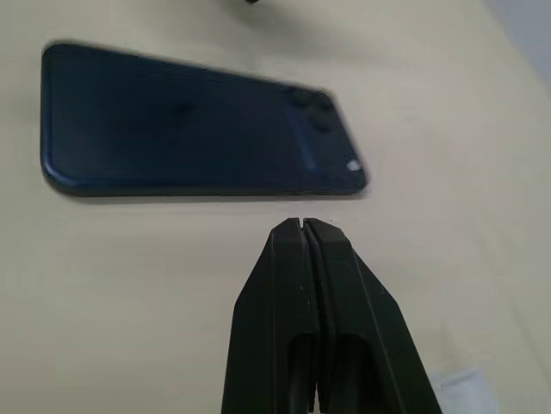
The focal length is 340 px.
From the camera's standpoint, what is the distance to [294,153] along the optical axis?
0.18 m

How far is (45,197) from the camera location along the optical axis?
11.7 cm

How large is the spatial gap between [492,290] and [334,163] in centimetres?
11.6

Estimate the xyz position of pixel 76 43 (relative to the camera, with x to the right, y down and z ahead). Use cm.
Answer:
(-8.5, -7.1, 14.7)

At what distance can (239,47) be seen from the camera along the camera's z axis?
0.676 ft

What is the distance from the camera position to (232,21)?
21.7cm

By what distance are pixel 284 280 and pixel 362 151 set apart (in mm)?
156

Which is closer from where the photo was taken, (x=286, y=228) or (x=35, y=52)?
(x=286, y=228)

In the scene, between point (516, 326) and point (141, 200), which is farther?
point (516, 326)

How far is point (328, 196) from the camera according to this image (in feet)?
0.58

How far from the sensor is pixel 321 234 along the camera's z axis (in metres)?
0.08

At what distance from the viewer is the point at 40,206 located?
0.377 ft

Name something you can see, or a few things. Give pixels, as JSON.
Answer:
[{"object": "phone", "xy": [194, 133]}]

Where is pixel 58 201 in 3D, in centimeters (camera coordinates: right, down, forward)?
(-7.5, -0.2, 11.8)

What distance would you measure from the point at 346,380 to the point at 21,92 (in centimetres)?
15.3

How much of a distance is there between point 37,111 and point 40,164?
2.5cm

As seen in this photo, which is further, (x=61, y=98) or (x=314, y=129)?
(x=314, y=129)

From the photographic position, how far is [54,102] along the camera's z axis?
133 millimetres
